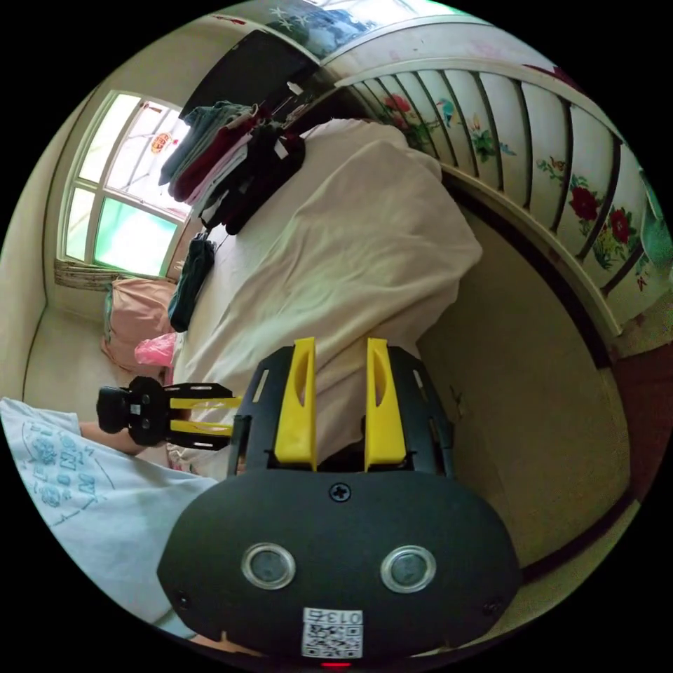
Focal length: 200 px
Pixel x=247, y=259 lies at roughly 541 mm from the camera.
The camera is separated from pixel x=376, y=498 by 44 mm.
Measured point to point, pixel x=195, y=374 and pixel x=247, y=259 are 435 mm apart.
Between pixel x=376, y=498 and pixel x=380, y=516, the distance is 5 mm.
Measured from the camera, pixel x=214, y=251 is 883 mm away.
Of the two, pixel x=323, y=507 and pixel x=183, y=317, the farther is pixel x=183, y=317.
